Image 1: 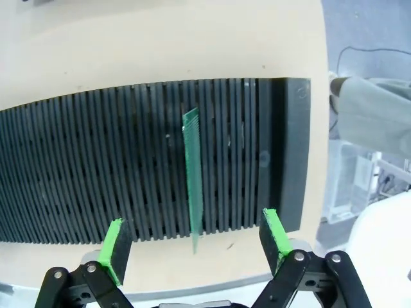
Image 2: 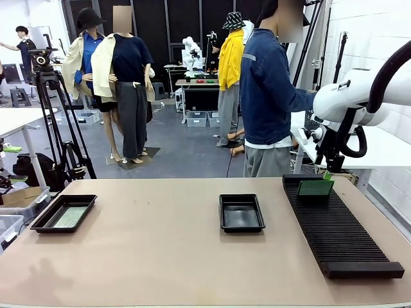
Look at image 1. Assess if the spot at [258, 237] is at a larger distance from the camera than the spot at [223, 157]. Yes
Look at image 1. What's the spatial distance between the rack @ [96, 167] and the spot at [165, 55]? 5.6in
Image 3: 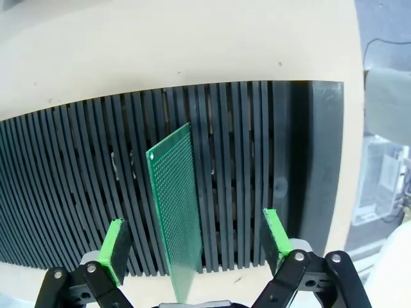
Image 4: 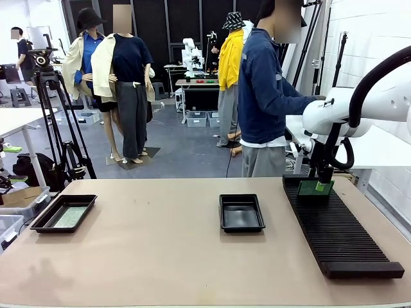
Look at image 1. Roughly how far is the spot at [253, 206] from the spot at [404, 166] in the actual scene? 78.4in
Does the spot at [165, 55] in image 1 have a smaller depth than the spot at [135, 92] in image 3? No
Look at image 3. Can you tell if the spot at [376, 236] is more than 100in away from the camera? No
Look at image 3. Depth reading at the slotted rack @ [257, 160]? 7.2in
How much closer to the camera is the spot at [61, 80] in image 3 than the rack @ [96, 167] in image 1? 2.3in
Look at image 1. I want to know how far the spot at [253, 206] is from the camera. 10.6in
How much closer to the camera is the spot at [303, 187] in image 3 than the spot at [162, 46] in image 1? 2.1in
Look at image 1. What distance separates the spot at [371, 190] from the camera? 55.0in
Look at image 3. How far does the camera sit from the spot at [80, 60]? 6.7in
